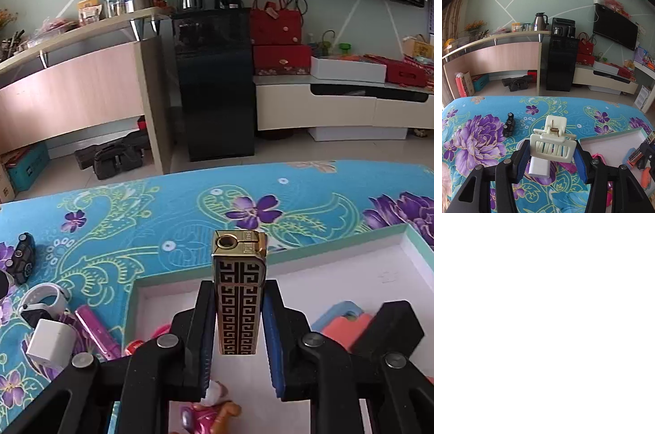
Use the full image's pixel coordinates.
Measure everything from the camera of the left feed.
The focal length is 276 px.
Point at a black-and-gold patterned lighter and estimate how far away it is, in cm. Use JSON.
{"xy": [239, 295], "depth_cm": 10.6}
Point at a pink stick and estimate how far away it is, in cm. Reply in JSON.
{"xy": [98, 329], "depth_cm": 22.1}
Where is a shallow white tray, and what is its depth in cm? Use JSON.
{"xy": [431, 289], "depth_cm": 22.4}
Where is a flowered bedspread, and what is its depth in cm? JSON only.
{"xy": [327, 197], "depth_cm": 34.4}
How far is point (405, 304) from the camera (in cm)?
17.3
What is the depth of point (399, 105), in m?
1.240
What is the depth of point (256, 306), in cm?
10.9
